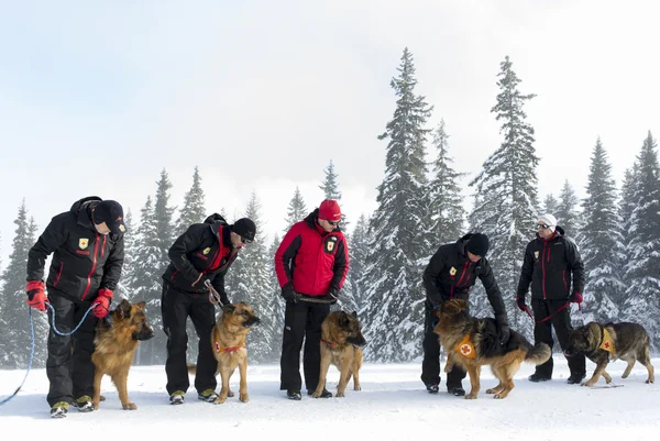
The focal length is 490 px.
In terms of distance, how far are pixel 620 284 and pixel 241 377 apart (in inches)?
1138

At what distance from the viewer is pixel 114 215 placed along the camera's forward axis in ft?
17.6

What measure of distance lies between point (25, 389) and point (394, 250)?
18407 mm

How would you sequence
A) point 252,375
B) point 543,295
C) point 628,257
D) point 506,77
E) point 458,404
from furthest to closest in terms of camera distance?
1. point 628,257
2. point 506,77
3. point 252,375
4. point 543,295
5. point 458,404

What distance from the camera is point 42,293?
515 centimetres

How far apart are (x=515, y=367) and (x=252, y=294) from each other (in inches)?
1226

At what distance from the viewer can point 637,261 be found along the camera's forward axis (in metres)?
27.6

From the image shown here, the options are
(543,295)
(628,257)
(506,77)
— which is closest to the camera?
(543,295)

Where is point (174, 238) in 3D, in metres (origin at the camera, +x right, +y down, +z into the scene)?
(-12.72, 1.44, 40.00)

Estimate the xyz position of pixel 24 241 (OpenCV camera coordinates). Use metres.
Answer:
(-24.85, 1.70, 39.84)

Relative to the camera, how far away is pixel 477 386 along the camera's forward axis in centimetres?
659

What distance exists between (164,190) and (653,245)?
3490cm

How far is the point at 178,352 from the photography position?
6.30 m

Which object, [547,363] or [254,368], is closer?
[547,363]

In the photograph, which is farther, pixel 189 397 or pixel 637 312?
pixel 637 312

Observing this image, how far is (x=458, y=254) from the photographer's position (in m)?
7.04

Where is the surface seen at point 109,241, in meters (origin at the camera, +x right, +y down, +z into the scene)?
(-2.59, 0.25, 5.75)

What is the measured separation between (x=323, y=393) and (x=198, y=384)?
5.52ft

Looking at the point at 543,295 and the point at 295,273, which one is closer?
the point at 295,273

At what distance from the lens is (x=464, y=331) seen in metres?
6.64

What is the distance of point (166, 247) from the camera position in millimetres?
38781

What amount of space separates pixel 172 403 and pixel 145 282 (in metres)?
33.6

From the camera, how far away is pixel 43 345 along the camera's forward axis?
39250mm
